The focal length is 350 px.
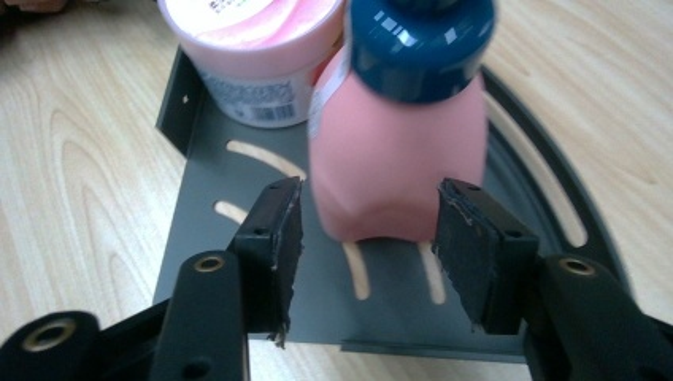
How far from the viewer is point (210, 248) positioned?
194 mm

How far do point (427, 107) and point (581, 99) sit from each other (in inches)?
7.14

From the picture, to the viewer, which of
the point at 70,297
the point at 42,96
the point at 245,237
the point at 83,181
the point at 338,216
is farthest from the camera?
the point at 42,96

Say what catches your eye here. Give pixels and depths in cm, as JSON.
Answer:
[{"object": "grey slotted tray", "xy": [191, 197], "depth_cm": 20.6}, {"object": "pink bottle", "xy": [397, 151], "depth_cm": 12.0}, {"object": "pink tub", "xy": [256, 48], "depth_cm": 15.6}]

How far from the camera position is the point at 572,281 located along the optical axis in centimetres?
6.2

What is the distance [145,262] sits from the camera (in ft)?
0.634

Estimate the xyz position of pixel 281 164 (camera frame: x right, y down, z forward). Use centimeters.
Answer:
(-3.3, -1.6, 21.3)

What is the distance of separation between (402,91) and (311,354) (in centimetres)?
13.8

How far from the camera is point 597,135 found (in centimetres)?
21.6

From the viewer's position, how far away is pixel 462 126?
117 millimetres

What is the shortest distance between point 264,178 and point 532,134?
0.151 metres

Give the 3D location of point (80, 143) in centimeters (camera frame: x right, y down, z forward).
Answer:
(-16.6, -3.0, 22.2)

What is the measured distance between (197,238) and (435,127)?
0.484 feet

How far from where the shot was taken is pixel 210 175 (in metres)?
0.211

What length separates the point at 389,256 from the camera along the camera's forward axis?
191 millimetres

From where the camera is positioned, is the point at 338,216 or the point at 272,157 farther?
the point at 272,157

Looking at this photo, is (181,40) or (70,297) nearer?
(181,40)

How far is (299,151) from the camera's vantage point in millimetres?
215
